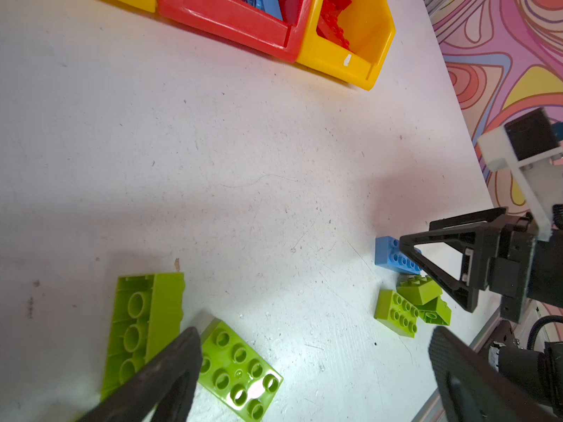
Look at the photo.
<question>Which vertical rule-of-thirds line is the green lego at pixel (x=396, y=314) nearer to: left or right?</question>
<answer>right</answer>
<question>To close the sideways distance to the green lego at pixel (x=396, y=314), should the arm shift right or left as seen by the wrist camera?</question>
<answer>right</answer>
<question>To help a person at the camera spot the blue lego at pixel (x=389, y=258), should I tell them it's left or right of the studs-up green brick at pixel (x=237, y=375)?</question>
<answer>right</answer>
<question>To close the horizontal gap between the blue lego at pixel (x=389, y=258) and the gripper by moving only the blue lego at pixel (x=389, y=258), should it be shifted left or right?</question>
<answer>left</answer>
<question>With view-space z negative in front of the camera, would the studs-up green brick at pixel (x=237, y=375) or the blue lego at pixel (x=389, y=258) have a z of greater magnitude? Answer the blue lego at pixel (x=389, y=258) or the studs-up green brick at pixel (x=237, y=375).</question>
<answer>the blue lego</answer>
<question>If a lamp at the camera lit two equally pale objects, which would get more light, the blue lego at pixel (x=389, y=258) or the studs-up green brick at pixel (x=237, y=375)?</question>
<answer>the studs-up green brick</answer>
